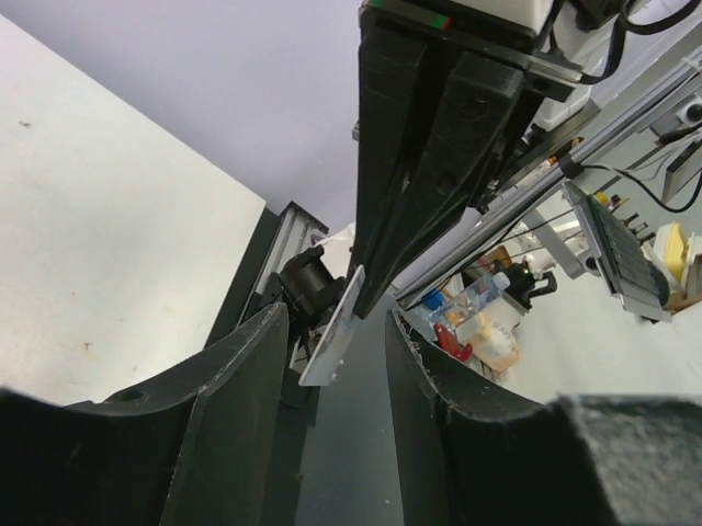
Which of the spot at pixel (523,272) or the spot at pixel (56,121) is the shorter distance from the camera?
The spot at pixel (56,121).
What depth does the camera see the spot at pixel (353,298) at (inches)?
Approximately 7.7 inches.
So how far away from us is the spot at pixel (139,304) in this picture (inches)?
Approximately 19.2 inches.
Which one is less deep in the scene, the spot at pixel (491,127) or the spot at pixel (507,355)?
The spot at pixel (491,127).
